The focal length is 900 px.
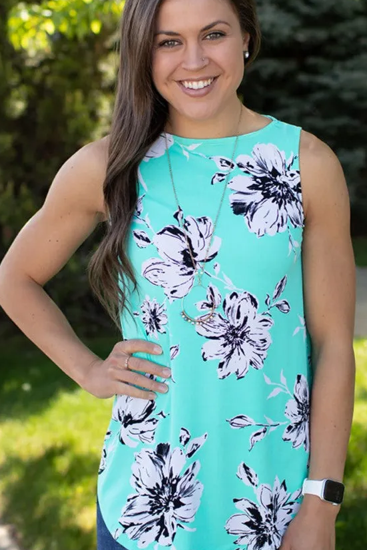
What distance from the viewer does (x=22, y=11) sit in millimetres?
5158

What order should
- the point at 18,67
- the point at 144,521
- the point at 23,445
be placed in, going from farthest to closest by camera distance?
the point at 18,67 → the point at 23,445 → the point at 144,521

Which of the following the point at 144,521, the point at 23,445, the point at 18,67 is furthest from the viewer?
the point at 18,67

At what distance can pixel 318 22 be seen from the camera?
10470mm

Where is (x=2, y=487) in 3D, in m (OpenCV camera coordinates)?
(-0.89, 1.06, 4.49)

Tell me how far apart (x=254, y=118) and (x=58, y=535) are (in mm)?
2580

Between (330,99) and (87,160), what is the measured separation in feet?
30.1

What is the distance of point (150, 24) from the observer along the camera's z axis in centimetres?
176

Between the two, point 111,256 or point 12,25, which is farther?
point 12,25

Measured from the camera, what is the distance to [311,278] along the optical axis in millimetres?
1842

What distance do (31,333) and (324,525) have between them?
2.51 ft

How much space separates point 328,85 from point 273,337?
9217mm

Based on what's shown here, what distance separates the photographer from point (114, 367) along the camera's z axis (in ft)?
6.03

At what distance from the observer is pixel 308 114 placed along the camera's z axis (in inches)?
422

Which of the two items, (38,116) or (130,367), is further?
(38,116)

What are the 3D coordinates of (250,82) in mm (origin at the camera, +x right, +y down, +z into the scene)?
(800, -2316, 10833)

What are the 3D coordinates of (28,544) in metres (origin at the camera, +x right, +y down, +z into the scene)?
(-0.68, 1.18, 3.97)

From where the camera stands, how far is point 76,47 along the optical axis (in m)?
6.42

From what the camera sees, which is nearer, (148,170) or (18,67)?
(148,170)

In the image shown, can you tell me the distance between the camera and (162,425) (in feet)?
5.77

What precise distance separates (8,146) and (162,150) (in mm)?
4588

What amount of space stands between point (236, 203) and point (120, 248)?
0.80ft

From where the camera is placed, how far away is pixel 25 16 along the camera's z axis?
5.08 meters
